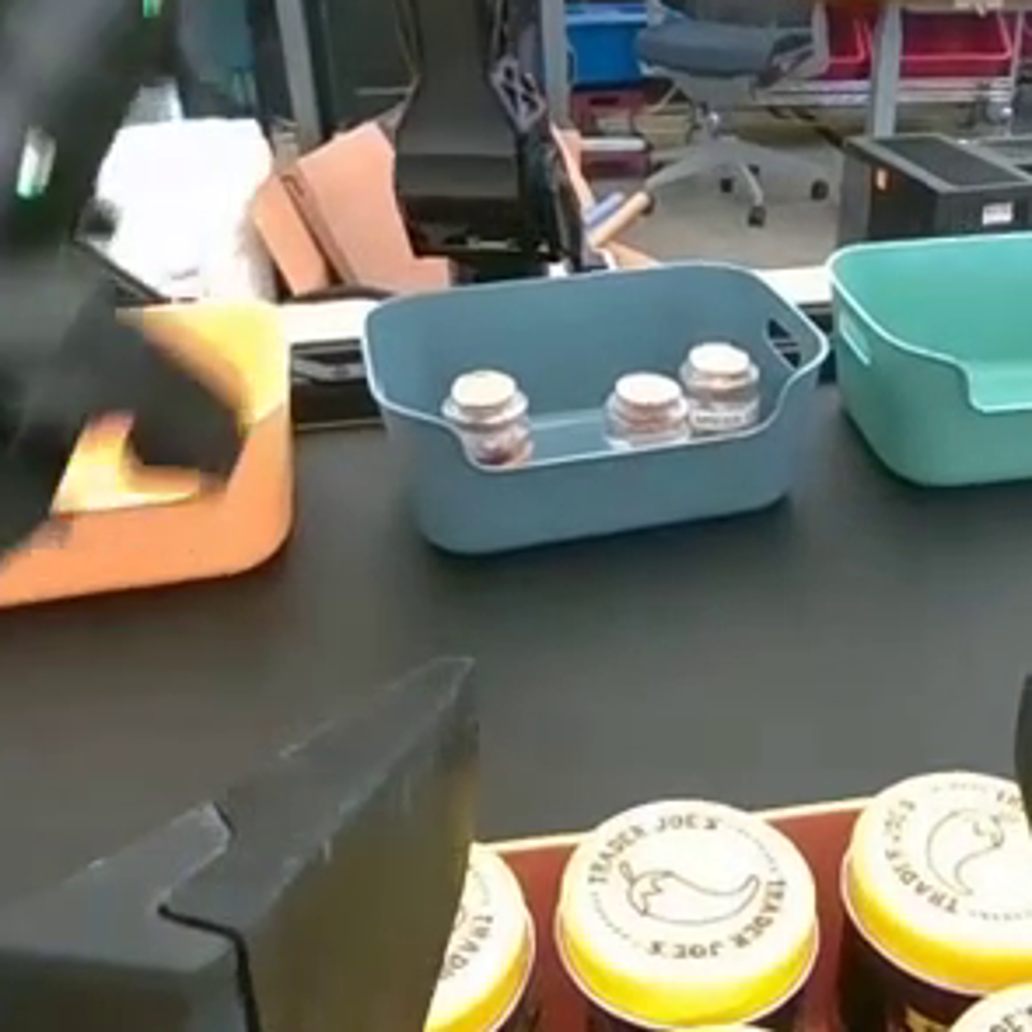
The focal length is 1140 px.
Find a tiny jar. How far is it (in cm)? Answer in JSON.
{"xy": [690, 904], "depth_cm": 21.1}
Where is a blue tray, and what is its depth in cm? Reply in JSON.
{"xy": [582, 330], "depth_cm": 59.0}
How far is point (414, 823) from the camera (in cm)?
8.2
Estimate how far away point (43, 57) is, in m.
0.237
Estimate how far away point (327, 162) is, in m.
2.223
